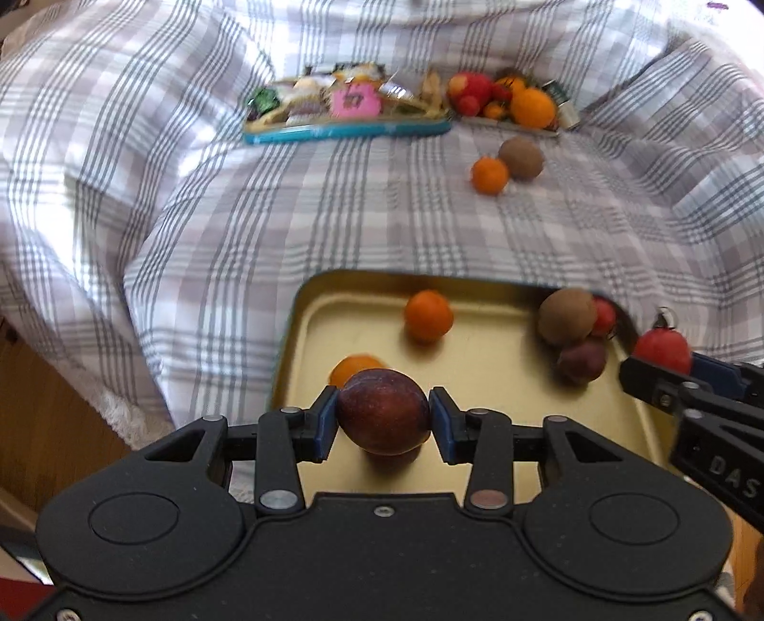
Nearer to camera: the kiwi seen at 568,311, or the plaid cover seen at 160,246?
The kiwi.

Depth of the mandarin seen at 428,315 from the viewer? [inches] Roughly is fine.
11 inches.

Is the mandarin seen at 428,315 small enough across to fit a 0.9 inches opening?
Nope.

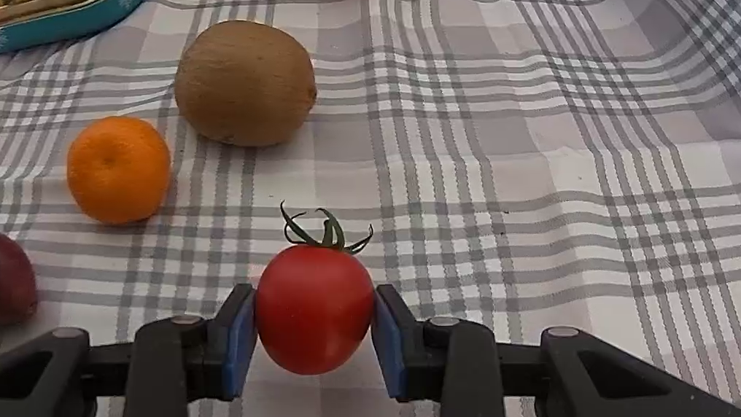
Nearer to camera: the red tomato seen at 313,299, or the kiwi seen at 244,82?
The red tomato.

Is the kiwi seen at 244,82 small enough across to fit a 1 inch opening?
Nope.

